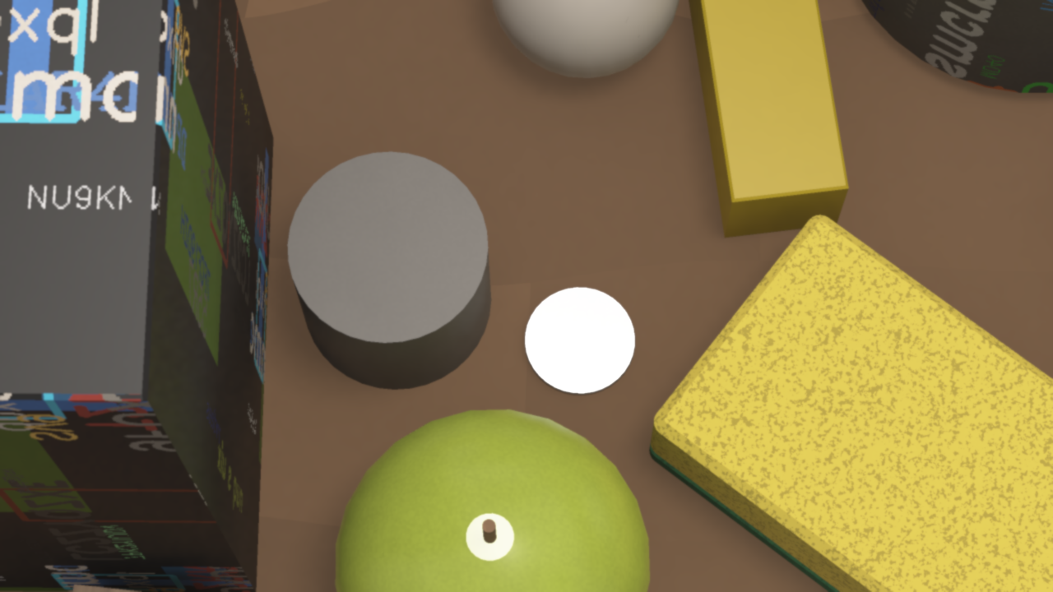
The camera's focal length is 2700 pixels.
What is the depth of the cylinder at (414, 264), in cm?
52.6
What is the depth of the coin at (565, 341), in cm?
57.0
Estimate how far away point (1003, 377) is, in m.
0.531
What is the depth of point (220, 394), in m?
0.484
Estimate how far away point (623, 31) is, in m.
0.550
